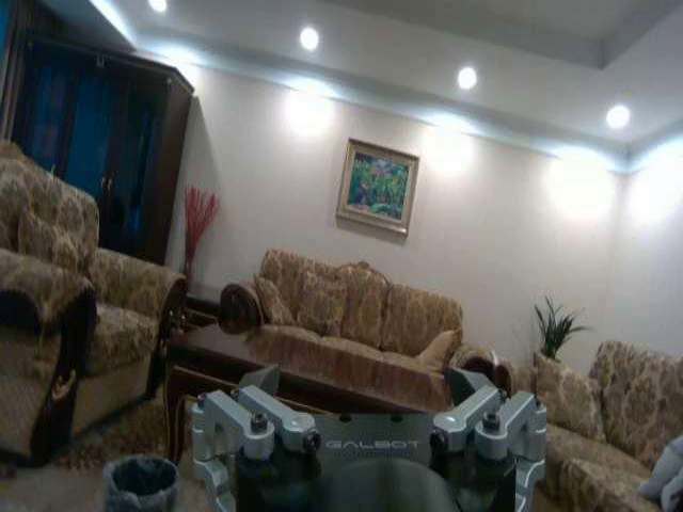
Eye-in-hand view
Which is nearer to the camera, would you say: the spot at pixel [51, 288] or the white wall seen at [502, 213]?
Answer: spot at pixel [51, 288]
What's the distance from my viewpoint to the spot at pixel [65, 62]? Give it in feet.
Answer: 11.4
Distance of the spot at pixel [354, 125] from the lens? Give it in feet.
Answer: 12.4
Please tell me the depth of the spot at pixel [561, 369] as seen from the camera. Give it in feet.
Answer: 7.6
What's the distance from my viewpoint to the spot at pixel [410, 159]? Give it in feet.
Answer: 12.2
